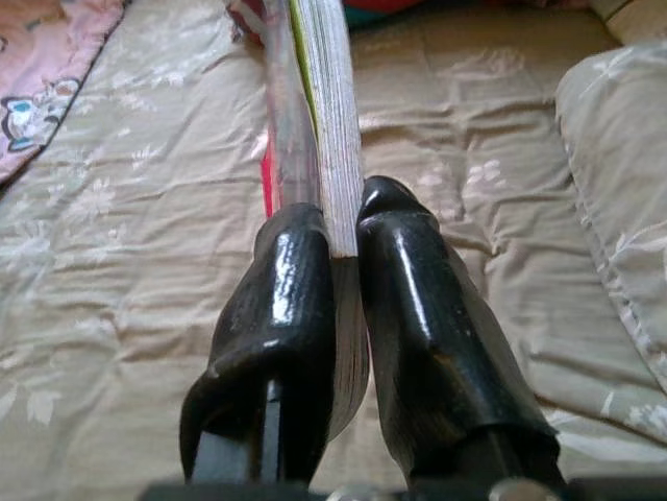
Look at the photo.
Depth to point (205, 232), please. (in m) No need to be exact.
around 0.56 m
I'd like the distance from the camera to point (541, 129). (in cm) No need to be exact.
around 58 cm
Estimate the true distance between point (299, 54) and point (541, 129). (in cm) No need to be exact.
around 58 cm
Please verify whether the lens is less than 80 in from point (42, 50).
yep
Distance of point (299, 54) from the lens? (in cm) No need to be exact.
around 10 cm
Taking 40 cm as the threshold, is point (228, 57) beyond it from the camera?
yep
